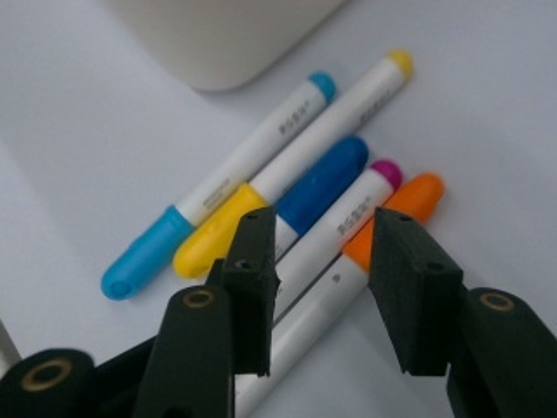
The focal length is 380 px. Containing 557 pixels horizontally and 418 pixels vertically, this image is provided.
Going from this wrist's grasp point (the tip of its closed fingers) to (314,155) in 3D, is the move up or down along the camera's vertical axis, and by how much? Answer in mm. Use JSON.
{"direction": "up", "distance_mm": 29}

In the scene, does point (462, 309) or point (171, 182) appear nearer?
point (462, 309)

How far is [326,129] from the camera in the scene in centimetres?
16.0

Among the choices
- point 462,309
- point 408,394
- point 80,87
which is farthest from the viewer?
point 80,87

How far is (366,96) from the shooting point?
0.529 feet

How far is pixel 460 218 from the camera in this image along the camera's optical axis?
0.495 feet

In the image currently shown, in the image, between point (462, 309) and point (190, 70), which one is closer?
point (462, 309)

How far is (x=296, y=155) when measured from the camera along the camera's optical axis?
15.9cm

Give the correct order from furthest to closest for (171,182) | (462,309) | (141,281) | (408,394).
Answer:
(171,182)
(141,281)
(408,394)
(462,309)

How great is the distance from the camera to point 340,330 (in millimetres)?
149

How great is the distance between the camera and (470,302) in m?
0.067

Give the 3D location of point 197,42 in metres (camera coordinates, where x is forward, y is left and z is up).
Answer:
(0.149, 0.032, 0.065)

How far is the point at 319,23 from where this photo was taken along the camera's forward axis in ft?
0.596

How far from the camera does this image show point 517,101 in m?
0.159

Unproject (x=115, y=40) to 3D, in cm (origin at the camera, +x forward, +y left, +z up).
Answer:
(21.6, 9.2, 9.6)

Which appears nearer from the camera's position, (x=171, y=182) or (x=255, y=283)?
(x=255, y=283)

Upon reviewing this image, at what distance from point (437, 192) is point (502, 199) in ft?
0.095

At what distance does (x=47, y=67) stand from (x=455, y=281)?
24.5 centimetres

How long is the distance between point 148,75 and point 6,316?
138 millimetres

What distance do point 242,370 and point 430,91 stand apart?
0.146 metres

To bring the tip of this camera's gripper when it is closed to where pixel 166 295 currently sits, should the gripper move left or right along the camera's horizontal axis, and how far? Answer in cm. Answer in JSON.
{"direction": "left", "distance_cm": 6.1}

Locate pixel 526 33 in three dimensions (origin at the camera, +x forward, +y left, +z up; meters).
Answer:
(0.166, -0.111, 0.079)

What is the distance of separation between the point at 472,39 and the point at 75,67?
20.9 centimetres

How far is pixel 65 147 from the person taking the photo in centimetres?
20.2

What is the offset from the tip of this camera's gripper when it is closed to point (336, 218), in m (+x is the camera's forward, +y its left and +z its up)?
(0.035, -0.011, 0.003)

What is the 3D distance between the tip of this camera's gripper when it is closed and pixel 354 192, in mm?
44

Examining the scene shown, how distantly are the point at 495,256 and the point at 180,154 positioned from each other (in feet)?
0.479
